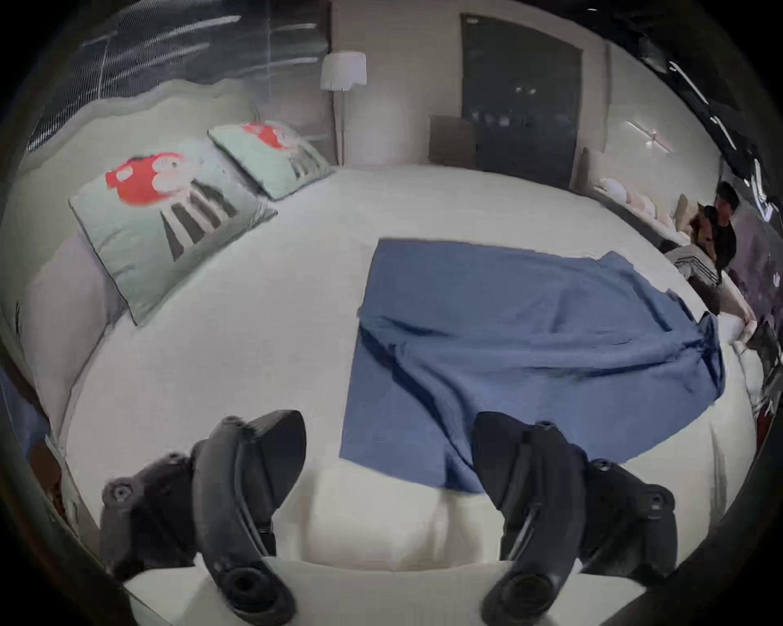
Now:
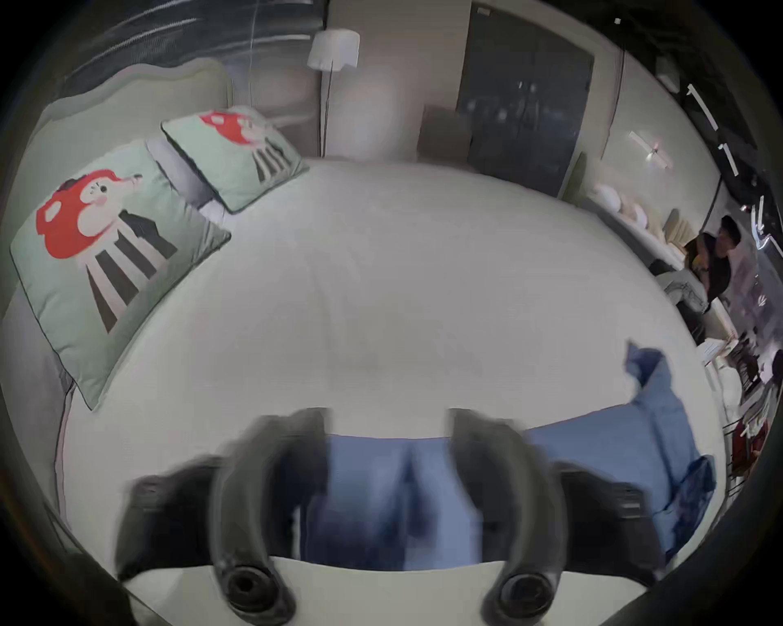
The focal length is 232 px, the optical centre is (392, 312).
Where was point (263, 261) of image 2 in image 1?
[310, 222]
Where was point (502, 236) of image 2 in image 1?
[501, 205]
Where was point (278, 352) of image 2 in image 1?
[328, 262]
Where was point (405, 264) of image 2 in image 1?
[422, 217]
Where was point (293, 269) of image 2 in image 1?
[336, 224]
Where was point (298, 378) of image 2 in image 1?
[345, 272]
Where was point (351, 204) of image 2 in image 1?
[375, 190]
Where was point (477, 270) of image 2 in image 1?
[479, 221]
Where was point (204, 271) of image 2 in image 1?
[258, 232]
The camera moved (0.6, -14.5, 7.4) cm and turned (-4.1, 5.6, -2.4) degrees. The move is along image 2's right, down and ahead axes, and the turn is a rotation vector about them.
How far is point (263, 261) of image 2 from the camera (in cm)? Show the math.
Same point in image 1: (310, 222)
Lens distortion: too large to triangulate
Estimated depth ≈ 34.2 cm
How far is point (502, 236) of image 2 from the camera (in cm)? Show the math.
Same point in image 1: (501, 205)
Lens distortion: too large to triangulate
Estimated depth ≈ 46.9 cm
